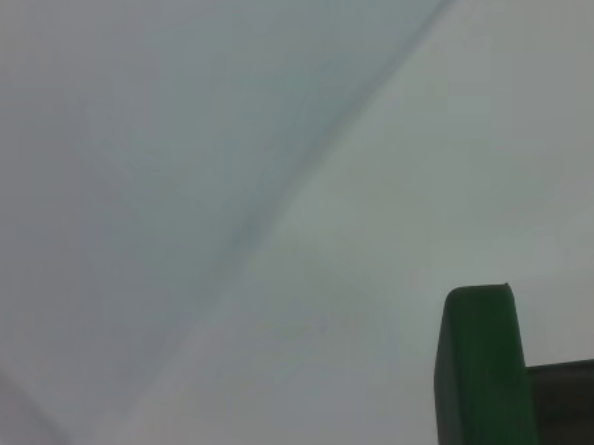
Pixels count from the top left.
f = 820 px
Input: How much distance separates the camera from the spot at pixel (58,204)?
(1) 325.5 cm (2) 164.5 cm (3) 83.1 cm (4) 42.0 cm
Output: (4)
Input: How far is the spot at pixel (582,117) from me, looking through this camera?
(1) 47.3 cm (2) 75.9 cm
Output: (1)
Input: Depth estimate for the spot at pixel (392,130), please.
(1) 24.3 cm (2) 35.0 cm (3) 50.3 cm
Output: (3)
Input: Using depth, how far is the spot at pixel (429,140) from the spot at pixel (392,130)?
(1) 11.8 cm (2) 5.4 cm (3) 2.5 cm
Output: (3)
